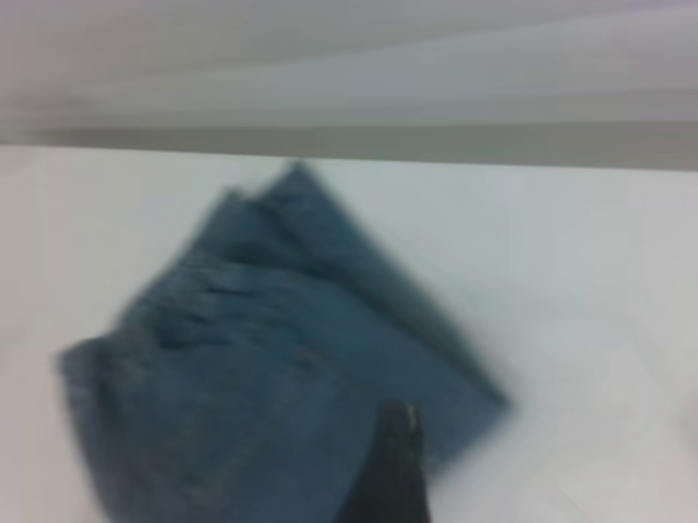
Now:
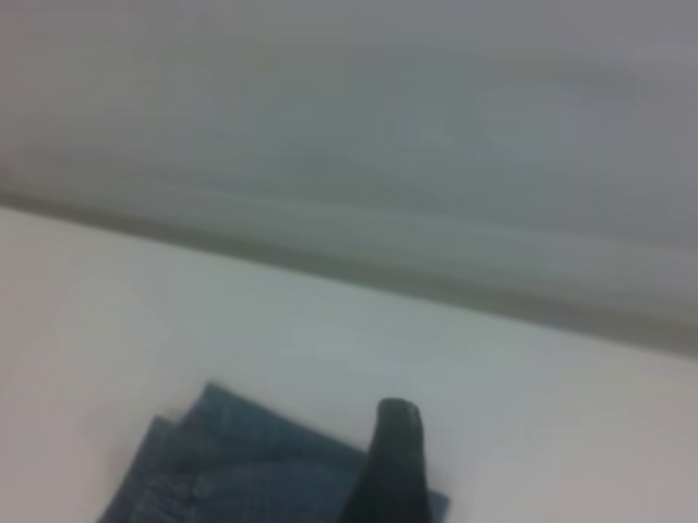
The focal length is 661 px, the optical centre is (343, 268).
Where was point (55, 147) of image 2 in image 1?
[88, 43]
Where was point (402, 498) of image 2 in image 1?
on the gripper
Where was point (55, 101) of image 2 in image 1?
out of view
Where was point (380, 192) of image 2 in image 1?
out of view
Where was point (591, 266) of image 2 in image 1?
out of view
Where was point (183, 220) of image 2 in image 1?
[269, 106]
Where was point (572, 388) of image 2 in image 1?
out of view
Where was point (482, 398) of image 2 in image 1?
out of view
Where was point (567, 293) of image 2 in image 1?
out of view
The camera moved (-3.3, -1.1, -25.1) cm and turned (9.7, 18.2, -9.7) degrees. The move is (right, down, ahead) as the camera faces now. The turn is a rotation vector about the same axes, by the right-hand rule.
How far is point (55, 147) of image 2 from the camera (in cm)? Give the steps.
Match in image 1: (88, 43)
Lens distortion: small
Corrected for the turn = (88, 43) rotated by (-9.7, -18.2, 9.7) degrees = (-132, 70)
Disparity in x = -132 - 55 = -187 px
Pixels from centre = -132 - 343 = -475 px
Depth = (focal length * move right - pixels from centre * move ahead) / disparity = (661 * (-3.3) - (-475) * (-25.1)) / (-187) = (-2181.3 - 11922.5) / (-187) = -14103.8 / (-187) = 75.4 cm
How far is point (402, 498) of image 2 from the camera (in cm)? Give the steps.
Match in image 1: it moves with the camera, so can't triangulate
Depth by eye ~ 9.2 cm
